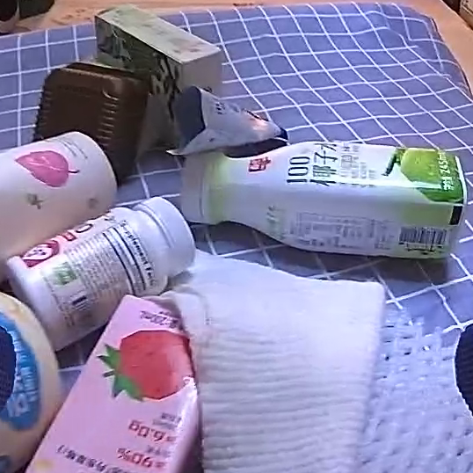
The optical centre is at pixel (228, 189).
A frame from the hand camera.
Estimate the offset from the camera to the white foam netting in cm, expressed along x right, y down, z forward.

(7.2, 9.6, 18.8)

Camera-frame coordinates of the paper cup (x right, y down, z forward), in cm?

(-9.6, 0.9, 23.8)

